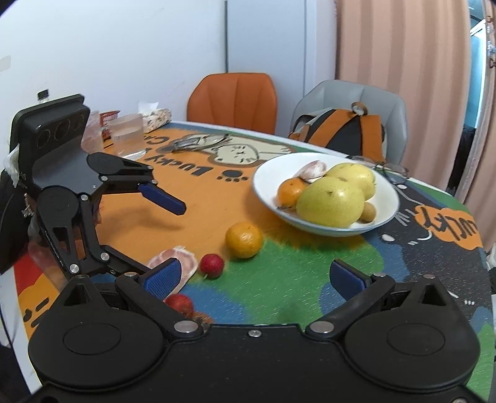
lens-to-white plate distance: 34.4 centimetres
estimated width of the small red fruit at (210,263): 2.4 centimetres
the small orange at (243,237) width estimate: 3.6 centimetres
